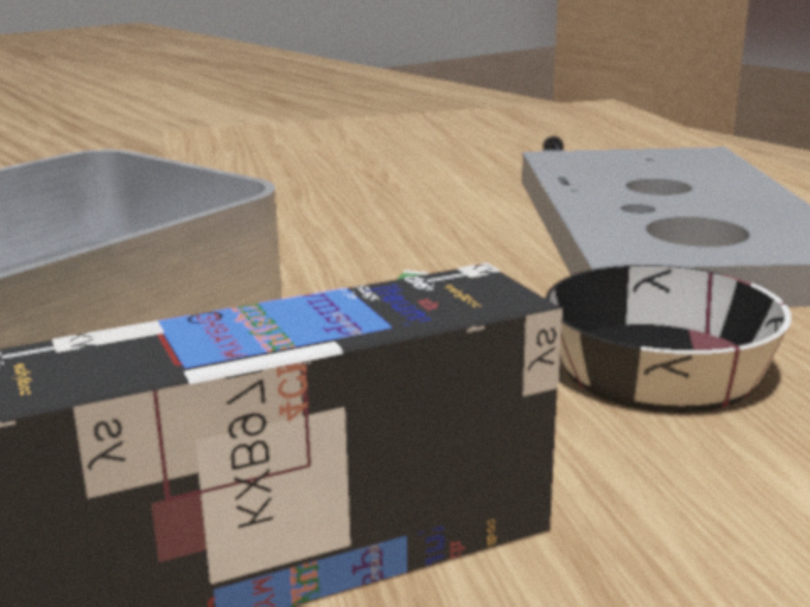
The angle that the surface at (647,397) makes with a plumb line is 21°.
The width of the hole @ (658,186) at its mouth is 1.3 inches.
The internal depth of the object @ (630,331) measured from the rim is 0.8 inches.
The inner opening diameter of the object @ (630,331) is 3.1 inches.
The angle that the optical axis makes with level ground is 22°.
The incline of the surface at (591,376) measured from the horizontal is 70°.
